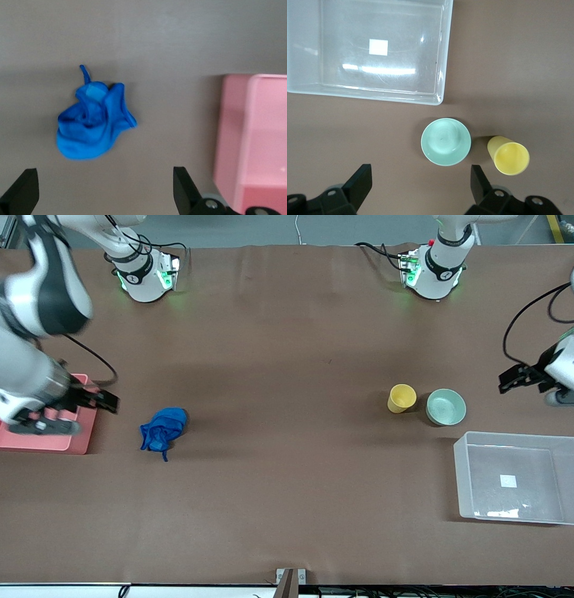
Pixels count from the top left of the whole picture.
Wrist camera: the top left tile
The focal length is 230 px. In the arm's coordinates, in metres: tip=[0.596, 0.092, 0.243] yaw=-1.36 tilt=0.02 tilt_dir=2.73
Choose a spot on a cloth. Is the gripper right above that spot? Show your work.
Cloth: at (87, 136)
Spot straight below the gripper: (115, 106)
Offset right in the picture ~ -0.046 m
Offset up in the picture ~ -0.048 m
Picture right, in the arm's axes = (cos(yaw), sin(yaw)) = (cos(-1.36), sin(-1.36)) = (0.209, -0.978)
Picture up, in the arm's axes = (-sin(yaw), cos(yaw)) = (0.978, 0.209)
Move = offset right * picture right + offset up * picture up = -0.046 * (0.209, -0.978) + (-0.048) * (0.978, 0.209) = (-0.057, 0.035) m
Goal = tip + move = (0.596, 0.092) + (-0.057, 0.035) = (0.539, 0.127) m
Length of the move = sqrt((-0.057)**2 + 0.035**2) = 0.067 m
Lined up (within 0.02 m)? 0.067 >= 0.02, so no
